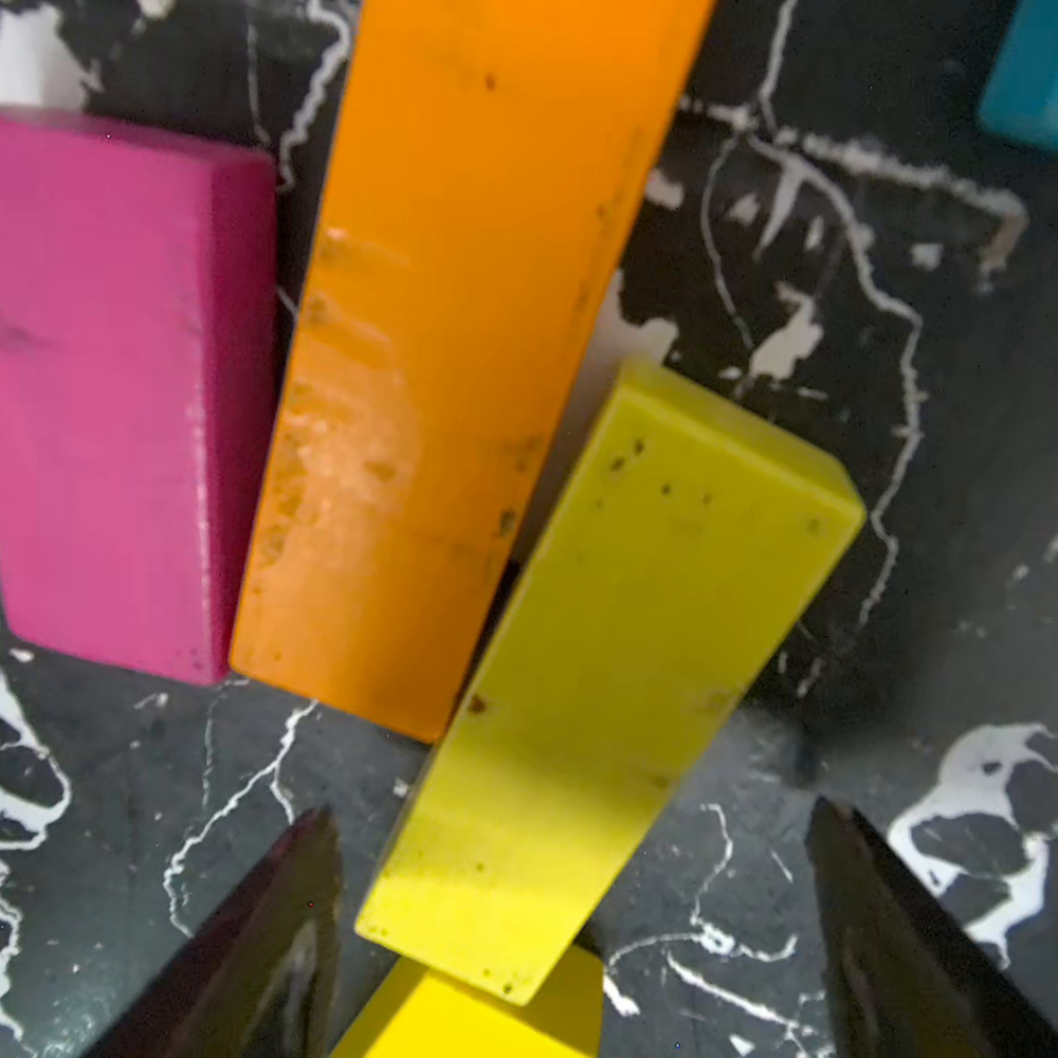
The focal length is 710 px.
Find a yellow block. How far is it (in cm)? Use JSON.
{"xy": [700, 530], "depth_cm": 7.5}
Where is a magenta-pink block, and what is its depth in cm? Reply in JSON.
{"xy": [108, 226], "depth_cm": 7.0}
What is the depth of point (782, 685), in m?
0.098
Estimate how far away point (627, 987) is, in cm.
12.4
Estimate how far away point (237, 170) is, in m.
0.072
